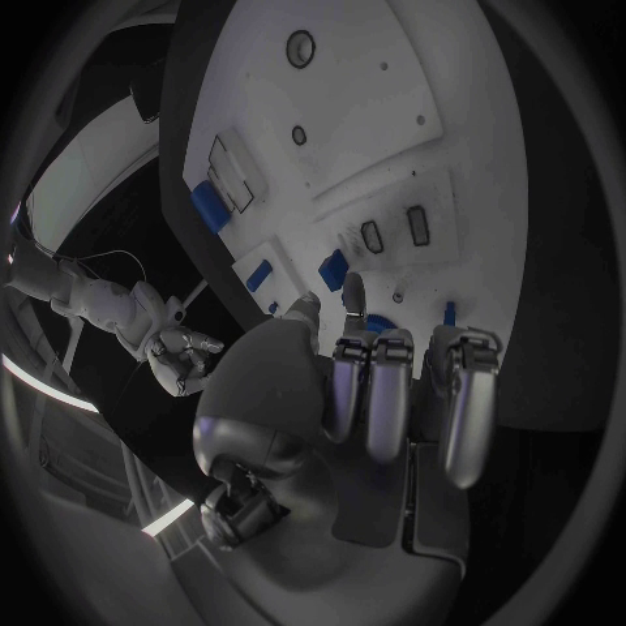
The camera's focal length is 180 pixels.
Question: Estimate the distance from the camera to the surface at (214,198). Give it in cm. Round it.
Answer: Depth: 20 centimetres.

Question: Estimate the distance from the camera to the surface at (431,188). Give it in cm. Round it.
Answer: Depth: 8 centimetres.

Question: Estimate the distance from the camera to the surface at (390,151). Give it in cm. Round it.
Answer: Depth: 8 centimetres.

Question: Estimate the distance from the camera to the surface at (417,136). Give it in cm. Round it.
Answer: Depth: 7 centimetres.

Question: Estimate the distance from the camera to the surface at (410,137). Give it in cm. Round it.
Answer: Depth: 7 centimetres.

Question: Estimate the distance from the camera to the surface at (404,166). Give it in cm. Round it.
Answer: Depth: 9 centimetres.

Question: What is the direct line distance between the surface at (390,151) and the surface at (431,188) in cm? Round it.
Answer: 3 centimetres

